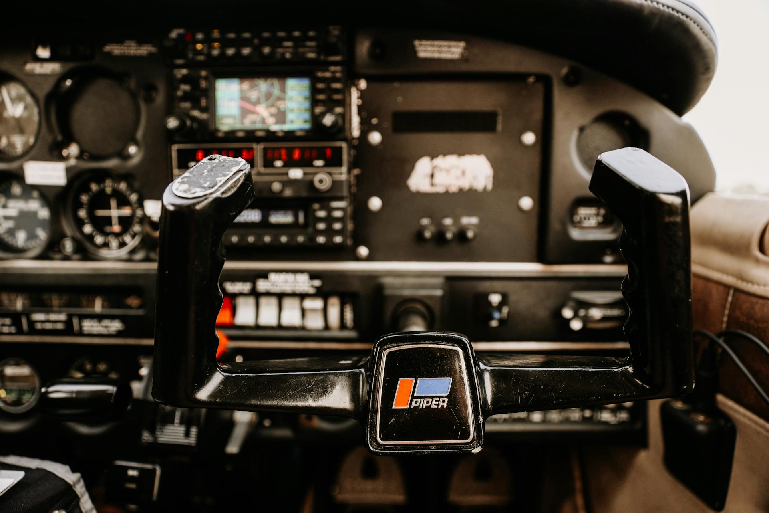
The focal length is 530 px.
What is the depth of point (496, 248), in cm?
50.3
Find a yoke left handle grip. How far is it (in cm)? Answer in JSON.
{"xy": [194, 270], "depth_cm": 24.8}
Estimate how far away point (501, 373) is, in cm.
26.5
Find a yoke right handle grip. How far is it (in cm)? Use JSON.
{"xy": [652, 263], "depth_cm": 25.1}
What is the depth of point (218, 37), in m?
0.48
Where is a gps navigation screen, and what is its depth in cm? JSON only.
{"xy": [264, 104], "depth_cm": 49.3}
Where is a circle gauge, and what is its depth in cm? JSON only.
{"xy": [106, 215], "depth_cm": 53.7}
